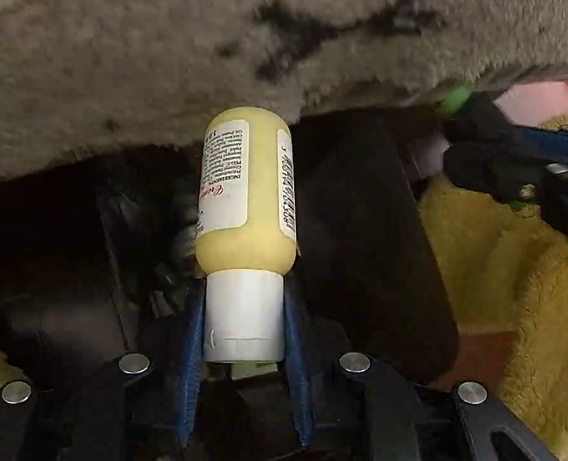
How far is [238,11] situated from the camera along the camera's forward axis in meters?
0.11

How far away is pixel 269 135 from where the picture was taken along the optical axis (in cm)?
12.0

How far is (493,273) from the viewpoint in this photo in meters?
0.29

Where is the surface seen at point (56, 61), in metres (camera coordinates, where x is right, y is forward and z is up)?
(-0.068, 0.094, 0.050)

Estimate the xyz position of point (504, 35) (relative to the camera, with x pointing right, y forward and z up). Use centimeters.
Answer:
(13.0, 17.7, 10.6)

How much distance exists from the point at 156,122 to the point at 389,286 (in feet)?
0.58

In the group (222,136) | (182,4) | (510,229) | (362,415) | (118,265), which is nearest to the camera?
(362,415)

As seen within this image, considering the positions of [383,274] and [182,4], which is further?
[383,274]

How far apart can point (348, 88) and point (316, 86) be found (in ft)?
0.08

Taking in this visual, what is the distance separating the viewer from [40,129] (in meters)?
0.12

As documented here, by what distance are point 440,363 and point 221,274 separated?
0.648 feet

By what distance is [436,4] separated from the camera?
137 millimetres

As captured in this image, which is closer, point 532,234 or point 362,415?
point 362,415

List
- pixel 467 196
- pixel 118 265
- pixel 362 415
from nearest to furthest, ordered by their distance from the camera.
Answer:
pixel 362 415, pixel 118 265, pixel 467 196

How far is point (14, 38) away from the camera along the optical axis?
7.8 centimetres

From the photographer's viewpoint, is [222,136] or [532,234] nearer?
[222,136]

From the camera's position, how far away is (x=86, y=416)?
2.42 inches

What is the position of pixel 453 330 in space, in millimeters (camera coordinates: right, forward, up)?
(116, 243, -70)

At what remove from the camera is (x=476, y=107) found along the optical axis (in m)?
0.13

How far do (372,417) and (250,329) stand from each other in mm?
43

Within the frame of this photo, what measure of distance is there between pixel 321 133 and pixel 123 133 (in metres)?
0.14

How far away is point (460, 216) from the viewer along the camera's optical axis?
32.7 centimetres

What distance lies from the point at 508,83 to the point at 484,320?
0.20 m
